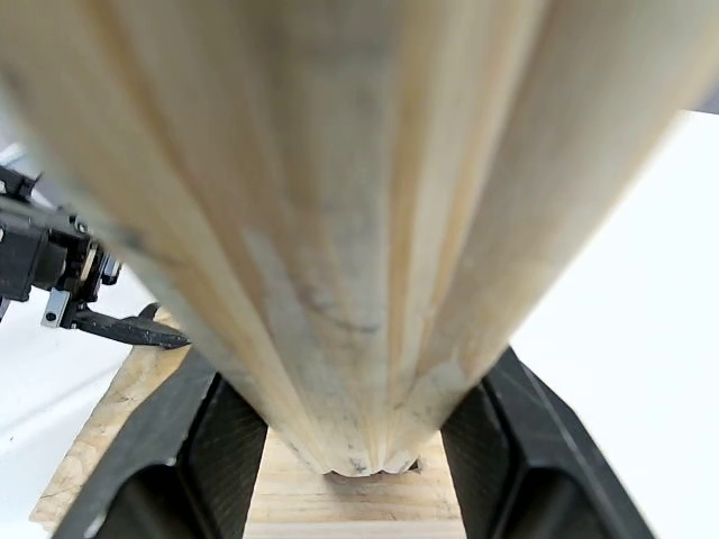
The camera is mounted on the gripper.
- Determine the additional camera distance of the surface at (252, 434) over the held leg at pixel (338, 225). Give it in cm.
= 3.0
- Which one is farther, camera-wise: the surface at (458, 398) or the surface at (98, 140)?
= surface at (458, 398)
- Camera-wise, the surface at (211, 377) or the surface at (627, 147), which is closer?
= surface at (627, 147)
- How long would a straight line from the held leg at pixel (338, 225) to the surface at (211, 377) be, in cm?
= 4.1
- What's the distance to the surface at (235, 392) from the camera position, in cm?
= 6.6
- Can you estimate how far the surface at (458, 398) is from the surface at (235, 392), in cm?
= 4.4
